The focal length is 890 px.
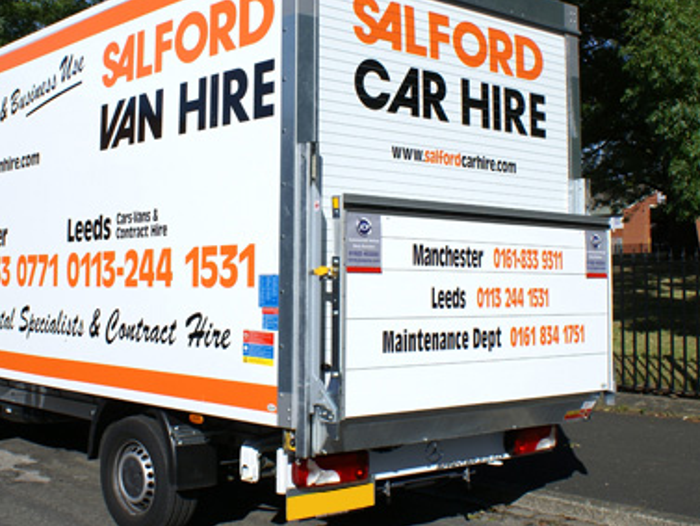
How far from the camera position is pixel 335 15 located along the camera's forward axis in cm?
473

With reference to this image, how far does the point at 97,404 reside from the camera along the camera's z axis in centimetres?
584

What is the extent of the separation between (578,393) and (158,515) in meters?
2.73

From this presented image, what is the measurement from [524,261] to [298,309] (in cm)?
174

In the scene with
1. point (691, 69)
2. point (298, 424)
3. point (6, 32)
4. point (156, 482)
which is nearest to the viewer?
point (298, 424)

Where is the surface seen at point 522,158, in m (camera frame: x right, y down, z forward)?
(1.10, -0.67, 5.81)

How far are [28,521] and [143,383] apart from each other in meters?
1.41

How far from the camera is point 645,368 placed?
1052cm

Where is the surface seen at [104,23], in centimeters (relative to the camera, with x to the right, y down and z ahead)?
(-167, -163, 588)

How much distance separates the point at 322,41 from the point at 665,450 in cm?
501

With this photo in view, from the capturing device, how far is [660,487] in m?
6.62

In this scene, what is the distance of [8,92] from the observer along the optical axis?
686 cm

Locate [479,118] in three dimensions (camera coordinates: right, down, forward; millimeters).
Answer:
(793, -892, 5534)

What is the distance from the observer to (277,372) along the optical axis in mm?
4454

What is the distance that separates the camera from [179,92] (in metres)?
5.25

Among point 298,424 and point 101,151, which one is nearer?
point 298,424

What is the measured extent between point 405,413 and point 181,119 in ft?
7.02

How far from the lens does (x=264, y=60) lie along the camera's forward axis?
4.67 m

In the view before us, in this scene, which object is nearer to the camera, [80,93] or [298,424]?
[298,424]

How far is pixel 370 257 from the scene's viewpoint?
457 centimetres

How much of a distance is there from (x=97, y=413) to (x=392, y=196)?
2462mm

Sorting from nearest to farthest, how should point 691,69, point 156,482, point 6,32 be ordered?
point 156,482
point 691,69
point 6,32

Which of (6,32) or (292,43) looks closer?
(292,43)
